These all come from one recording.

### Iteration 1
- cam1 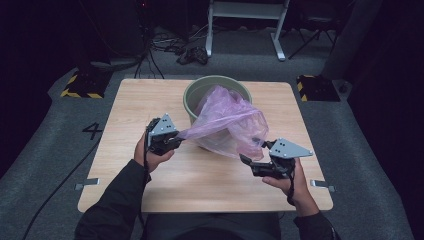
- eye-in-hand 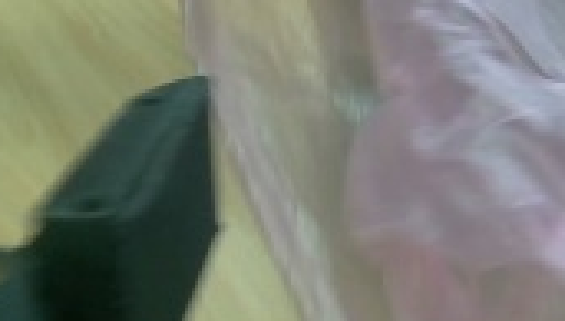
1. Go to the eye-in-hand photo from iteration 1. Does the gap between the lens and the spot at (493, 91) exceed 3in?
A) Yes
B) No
A

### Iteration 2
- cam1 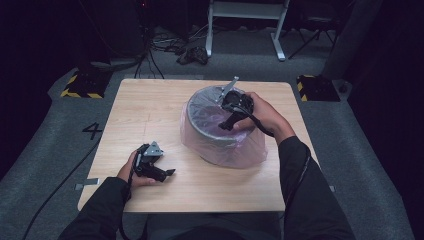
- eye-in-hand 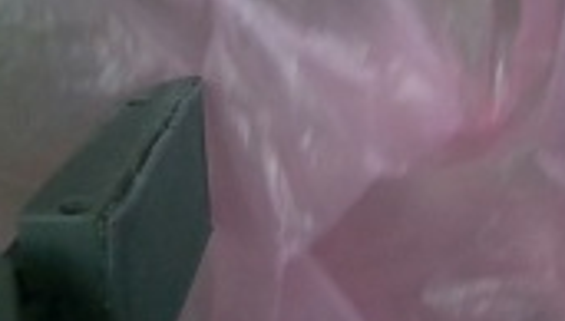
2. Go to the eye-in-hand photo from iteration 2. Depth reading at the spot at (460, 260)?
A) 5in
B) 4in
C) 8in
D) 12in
A
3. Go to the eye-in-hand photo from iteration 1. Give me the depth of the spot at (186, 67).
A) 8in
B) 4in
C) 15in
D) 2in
C
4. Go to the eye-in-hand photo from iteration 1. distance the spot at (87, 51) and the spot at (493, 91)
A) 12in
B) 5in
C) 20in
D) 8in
A
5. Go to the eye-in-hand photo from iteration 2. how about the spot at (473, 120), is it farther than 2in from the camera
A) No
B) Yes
B
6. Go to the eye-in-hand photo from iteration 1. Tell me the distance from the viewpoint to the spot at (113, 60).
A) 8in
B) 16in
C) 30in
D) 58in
B
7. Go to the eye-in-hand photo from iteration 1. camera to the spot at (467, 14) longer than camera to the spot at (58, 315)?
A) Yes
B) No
A
